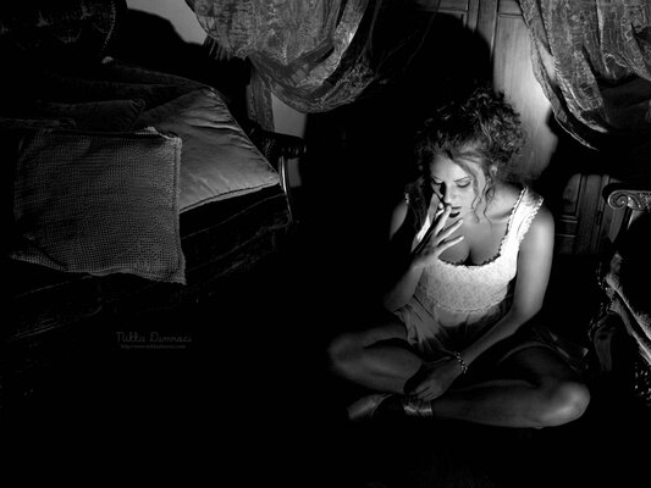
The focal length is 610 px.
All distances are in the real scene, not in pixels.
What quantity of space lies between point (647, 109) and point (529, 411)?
1.06 metres

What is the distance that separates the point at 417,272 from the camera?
1640 millimetres

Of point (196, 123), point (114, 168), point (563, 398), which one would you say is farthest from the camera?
point (196, 123)

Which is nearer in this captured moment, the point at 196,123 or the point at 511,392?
the point at 511,392

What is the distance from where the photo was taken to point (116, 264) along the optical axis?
5.55 feet

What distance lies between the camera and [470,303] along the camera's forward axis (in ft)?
5.57

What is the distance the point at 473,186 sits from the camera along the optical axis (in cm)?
157

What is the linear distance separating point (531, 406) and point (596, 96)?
96 centimetres

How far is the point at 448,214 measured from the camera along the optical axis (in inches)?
62.0

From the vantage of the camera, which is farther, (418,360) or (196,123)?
(196,123)

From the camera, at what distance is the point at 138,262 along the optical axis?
67.4 inches

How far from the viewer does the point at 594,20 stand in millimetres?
1683

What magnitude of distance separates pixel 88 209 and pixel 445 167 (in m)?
0.97

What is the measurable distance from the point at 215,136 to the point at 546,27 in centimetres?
109

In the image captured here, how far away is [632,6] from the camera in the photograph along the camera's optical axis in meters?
1.65

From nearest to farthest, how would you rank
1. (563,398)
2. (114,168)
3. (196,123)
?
(563,398)
(114,168)
(196,123)

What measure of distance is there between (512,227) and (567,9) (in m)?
0.64

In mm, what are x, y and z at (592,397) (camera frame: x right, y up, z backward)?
(808, -463, -1819)

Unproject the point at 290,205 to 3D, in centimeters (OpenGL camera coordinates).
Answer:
(-13, 14, -225)

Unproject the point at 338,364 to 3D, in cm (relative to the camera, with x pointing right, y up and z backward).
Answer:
(4, -33, -165)

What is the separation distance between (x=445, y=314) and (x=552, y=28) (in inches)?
33.9

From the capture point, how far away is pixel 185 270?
6.08 feet

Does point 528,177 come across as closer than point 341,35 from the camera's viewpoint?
No
